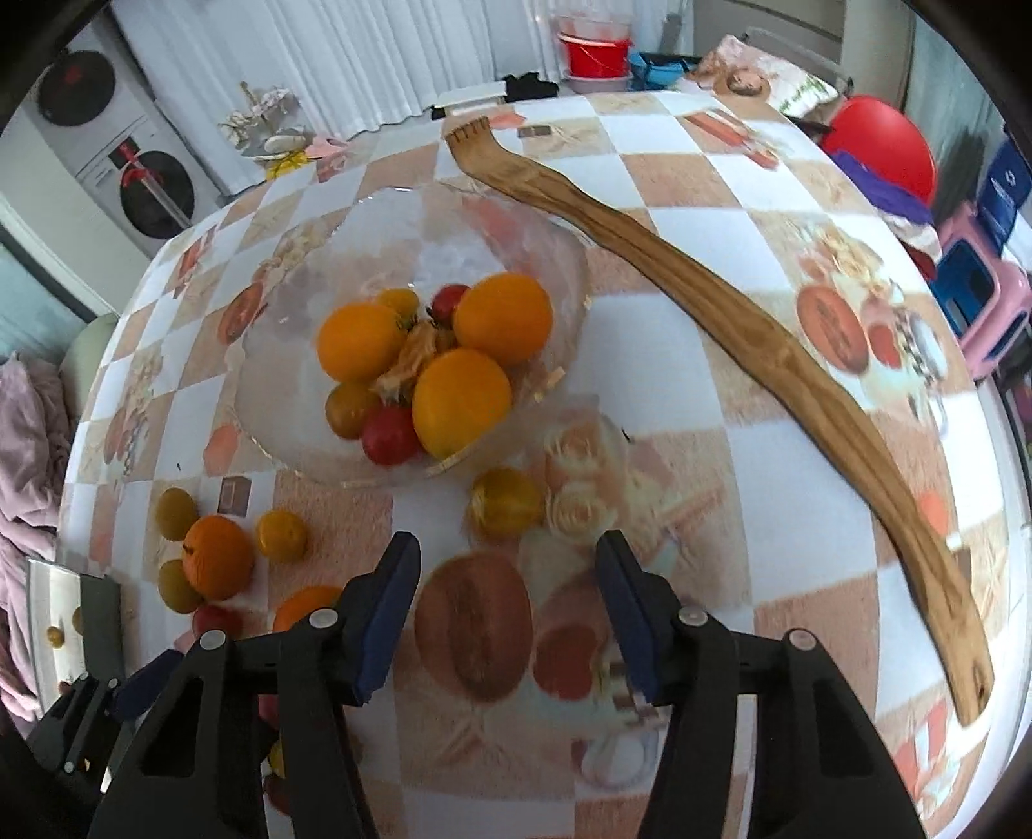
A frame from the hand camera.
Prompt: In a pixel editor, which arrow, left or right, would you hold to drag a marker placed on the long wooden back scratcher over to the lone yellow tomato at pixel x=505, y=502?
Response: left

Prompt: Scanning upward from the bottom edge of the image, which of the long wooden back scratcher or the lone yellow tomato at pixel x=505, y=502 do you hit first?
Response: the lone yellow tomato

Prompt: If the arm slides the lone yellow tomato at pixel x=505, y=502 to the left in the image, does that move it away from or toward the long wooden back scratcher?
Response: away from

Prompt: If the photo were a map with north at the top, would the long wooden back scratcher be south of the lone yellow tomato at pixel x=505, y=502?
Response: no

